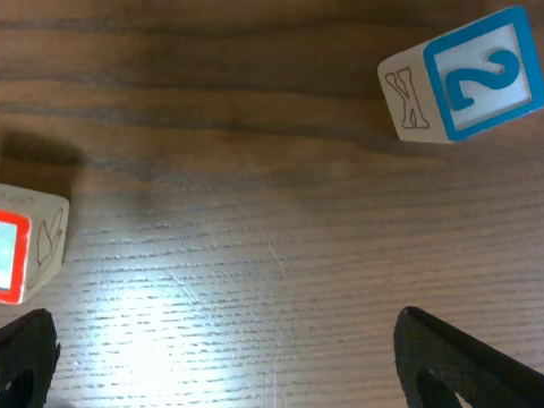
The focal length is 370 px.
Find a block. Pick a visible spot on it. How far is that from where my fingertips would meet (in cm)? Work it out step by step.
Where the fingertips would meet: at (219, 337), depth ≈ 9.5 cm
Block: at (464, 84), depth ≈ 10.2 cm
Forward = object depth − fingertip depth = 10.2 − 9.5 = 0.7 cm
Right of the fingertips ≈ 6.9 cm
Down from the fingertips ≈ -6.8 cm
Distance = √(forward² + right² + down²) = √(0.7² + 6.9² + (-6.8)²) = 9.7 cm
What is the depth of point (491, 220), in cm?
14.1
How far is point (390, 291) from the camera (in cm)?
14.7
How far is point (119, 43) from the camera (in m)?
0.129
